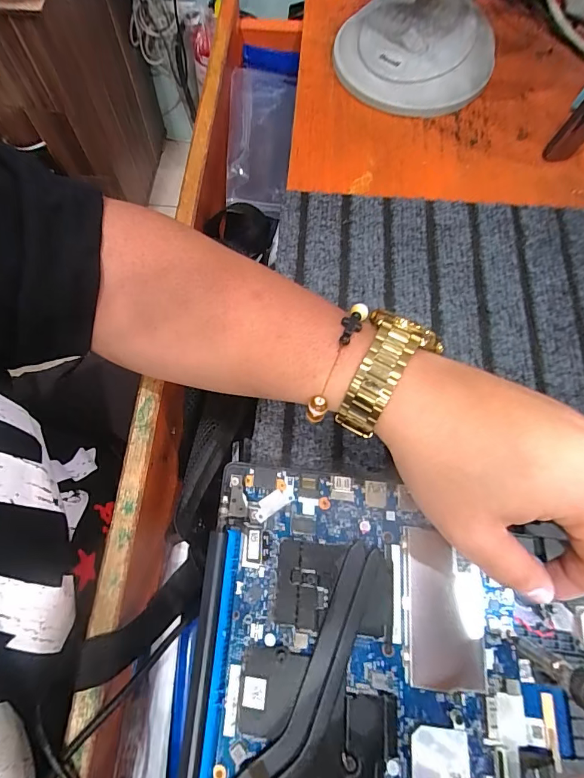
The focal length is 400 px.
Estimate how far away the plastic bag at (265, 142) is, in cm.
47.0
